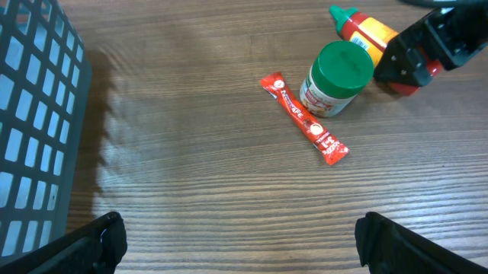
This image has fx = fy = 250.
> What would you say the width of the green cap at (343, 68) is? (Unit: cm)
6.9 centimeters
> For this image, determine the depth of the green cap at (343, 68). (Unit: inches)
11.1 inches
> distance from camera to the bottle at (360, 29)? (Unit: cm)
35.8 centimeters
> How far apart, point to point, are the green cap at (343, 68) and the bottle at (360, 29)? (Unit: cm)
12.4 centimeters
